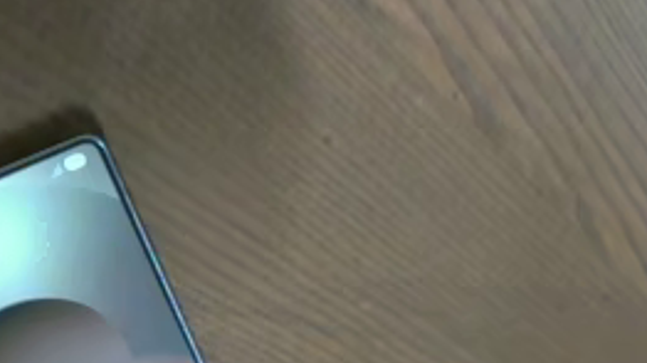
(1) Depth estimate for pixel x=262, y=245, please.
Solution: From where the picture was taken, pixel x=262, y=245 is about 24.3 cm away.
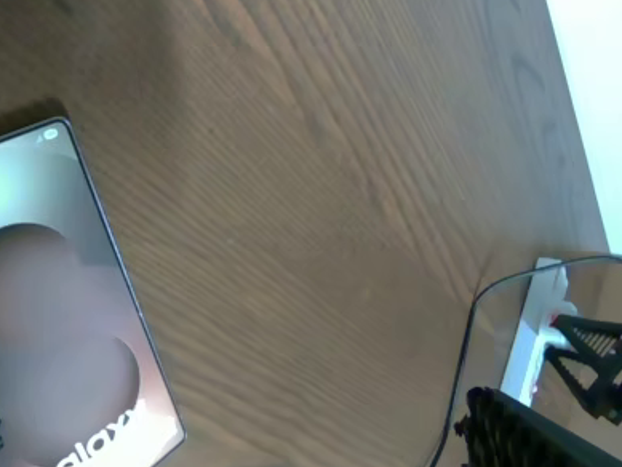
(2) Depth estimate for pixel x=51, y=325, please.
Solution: From where the picture was taken, pixel x=51, y=325 is about 18.3 cm away.
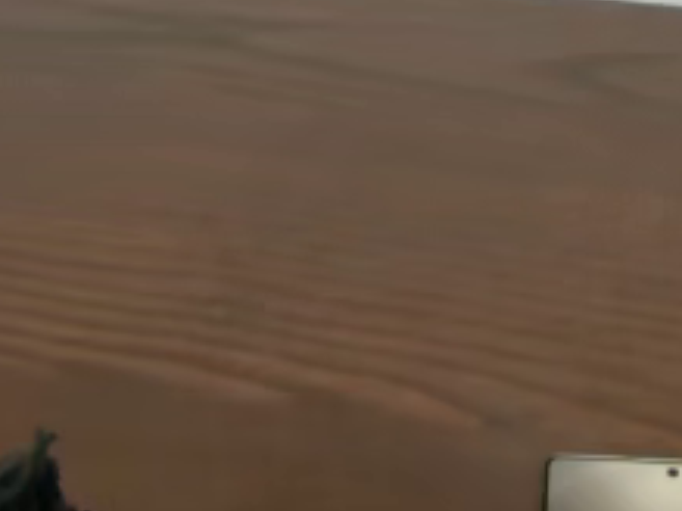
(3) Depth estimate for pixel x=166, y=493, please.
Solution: From where the picture was taken, pixel x=166, y=493 is about 31.4 cm away.
